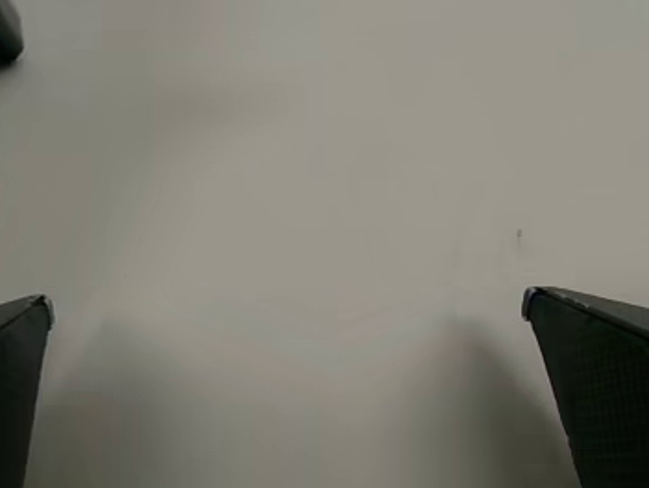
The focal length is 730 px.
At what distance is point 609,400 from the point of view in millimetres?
86

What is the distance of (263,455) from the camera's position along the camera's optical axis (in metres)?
0.101

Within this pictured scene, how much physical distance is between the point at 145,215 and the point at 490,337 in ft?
0.194

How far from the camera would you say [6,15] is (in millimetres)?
123

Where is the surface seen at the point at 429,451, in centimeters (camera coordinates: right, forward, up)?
(1.4, 10.4, -2.9)

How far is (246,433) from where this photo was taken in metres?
0.103

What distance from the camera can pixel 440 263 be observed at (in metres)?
0.122

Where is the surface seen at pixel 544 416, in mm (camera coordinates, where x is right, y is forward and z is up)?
(30, 108, -24)

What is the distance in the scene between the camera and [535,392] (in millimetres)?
110

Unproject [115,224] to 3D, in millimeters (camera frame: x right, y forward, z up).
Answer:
(-36, 121, 3)

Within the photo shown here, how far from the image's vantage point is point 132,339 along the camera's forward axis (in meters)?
0.109

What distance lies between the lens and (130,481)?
0.314 ft

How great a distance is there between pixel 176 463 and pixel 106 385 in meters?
0.016

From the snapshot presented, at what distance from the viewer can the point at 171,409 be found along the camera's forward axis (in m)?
0.103
